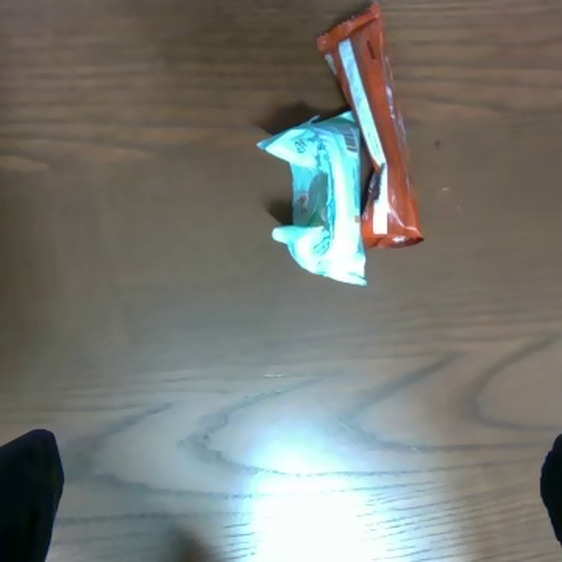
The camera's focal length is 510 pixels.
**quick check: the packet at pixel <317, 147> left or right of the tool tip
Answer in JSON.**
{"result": "right"}

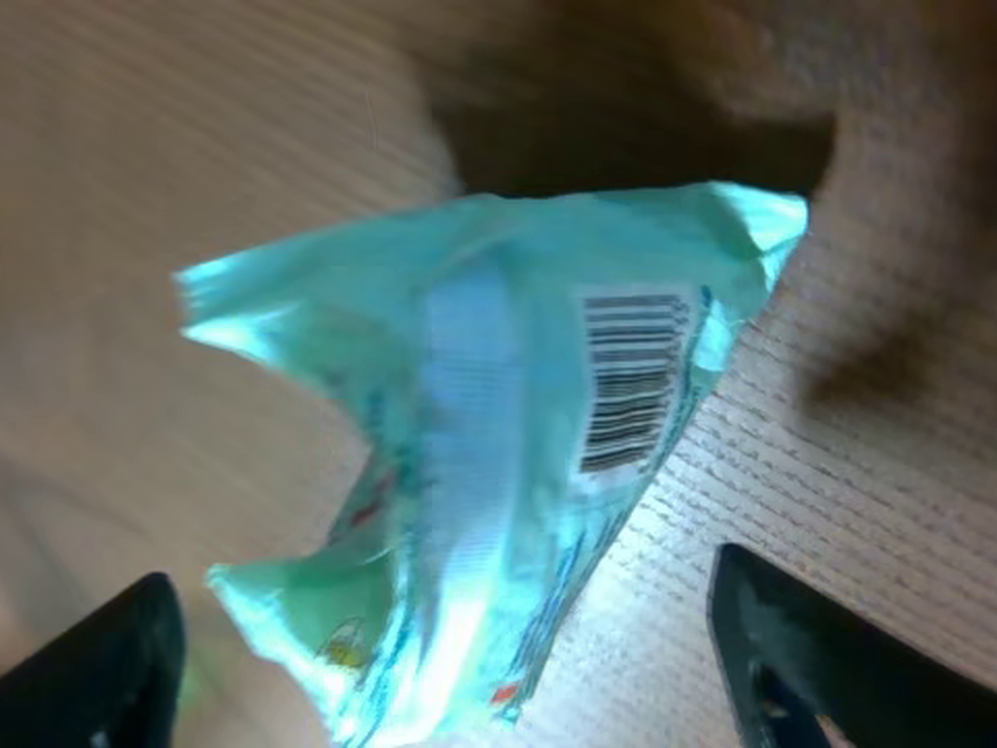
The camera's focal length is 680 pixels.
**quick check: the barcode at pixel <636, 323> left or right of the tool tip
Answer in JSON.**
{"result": "right"}

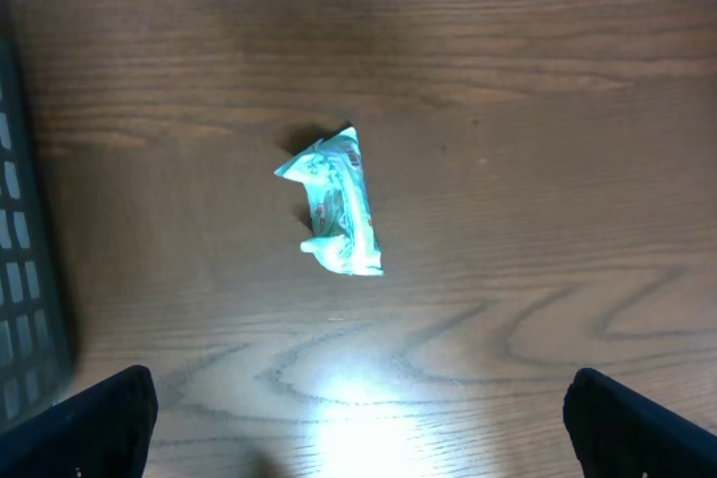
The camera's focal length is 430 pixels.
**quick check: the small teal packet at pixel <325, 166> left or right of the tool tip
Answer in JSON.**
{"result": "left"}

